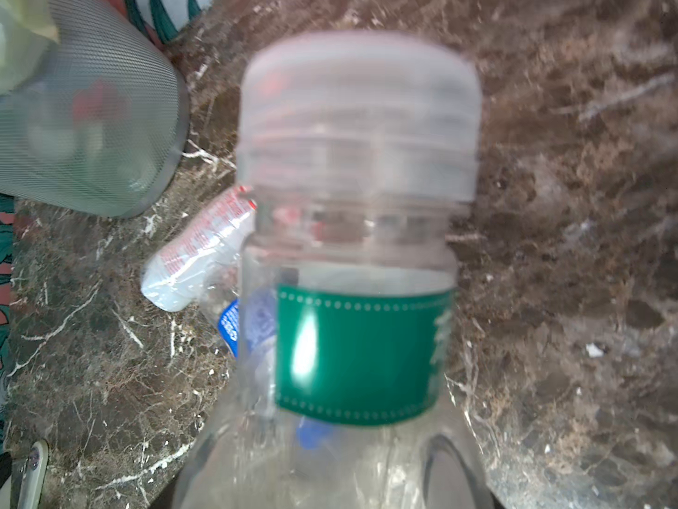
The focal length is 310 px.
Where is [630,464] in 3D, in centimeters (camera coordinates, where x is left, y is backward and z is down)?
(-16.1, -17.6, 10.9)

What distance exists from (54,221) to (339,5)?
0.542 m

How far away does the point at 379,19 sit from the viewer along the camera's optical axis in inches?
11.86

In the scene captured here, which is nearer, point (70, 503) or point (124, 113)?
point (124, 113)

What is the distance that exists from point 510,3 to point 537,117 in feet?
0.299

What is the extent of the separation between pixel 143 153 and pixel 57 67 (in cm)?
9.8

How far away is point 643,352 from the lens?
0.184 meters

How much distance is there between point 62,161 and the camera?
299mm

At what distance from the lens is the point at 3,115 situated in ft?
0.808

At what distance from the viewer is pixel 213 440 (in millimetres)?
88

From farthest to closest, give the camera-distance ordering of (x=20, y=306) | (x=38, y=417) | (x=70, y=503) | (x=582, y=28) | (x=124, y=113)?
(x=20, y=306) > (x=38, y=417) > (x=70, y=503) > (x=124, y=113) > (x=582, y=28)

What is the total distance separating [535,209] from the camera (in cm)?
21.9

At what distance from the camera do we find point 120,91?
31.5 centimetres

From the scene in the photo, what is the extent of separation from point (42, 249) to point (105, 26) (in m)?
0.403

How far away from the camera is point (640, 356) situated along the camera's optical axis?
184 millimetres

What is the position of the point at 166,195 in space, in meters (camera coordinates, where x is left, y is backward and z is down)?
(0.219, -0.388, -0.068)

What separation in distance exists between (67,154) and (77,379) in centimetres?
29.2

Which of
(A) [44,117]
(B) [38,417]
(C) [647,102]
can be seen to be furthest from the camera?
(B) [38,417]

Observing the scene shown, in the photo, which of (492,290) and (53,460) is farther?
(53,460)

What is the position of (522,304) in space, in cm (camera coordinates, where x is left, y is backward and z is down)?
(-12.0, -21.2, 3.2)

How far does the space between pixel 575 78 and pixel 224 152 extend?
316 mm

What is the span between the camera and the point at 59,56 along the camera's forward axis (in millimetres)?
263
